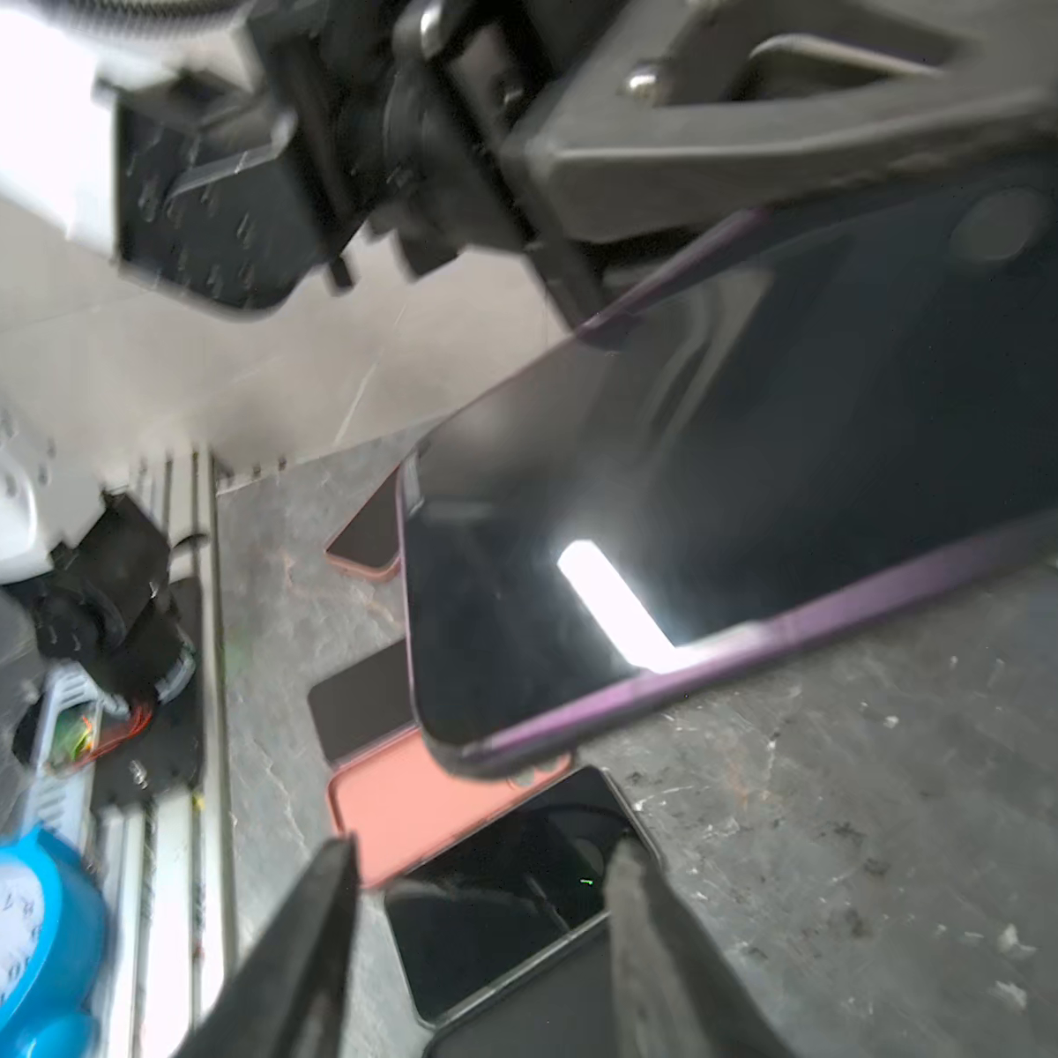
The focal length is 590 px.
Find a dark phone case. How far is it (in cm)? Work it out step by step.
Position in the image: (358, 703)
Endpoints: (347, 668), (384, 737)
Apparent size = √((384 - 347)² + (737 - 668)²) = 78 px
Actual size ≈ 5.9 cm
Distance = focal length · actual size / apparent size = 590 · 5.9 / 78 = 44.6 cm
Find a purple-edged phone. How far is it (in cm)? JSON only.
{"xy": [911, 380], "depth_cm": 8.1}
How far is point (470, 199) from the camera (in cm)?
15.6
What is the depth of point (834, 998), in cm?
28.3
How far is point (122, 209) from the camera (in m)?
0.194
